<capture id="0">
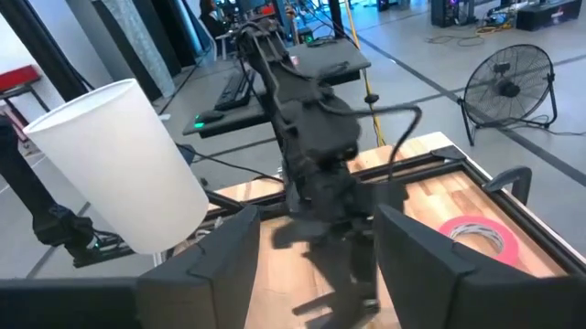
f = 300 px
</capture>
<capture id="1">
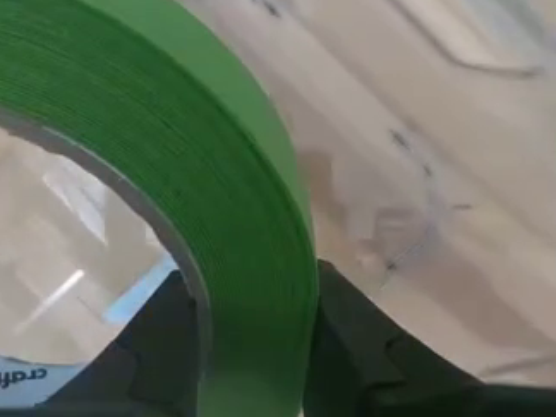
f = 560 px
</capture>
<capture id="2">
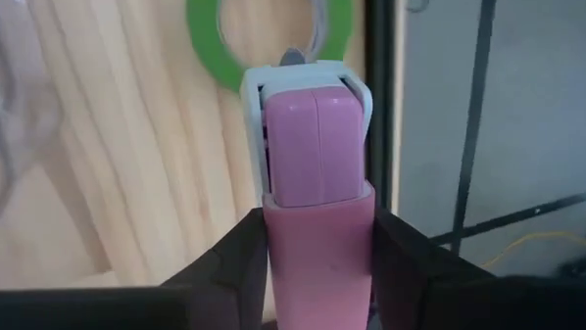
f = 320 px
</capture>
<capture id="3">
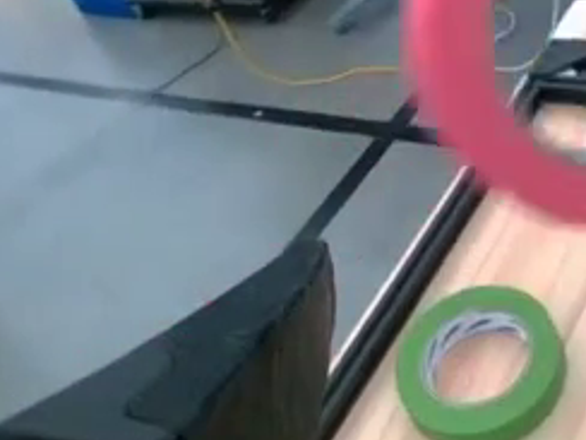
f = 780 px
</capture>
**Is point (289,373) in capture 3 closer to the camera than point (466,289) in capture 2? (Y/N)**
N

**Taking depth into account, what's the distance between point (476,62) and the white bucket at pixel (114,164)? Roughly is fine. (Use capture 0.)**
About 148 inches

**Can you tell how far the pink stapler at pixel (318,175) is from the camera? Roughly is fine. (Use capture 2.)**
About 3 inches

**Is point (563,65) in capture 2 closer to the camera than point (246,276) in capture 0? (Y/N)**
N

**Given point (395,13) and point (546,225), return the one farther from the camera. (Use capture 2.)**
Point (546,225)

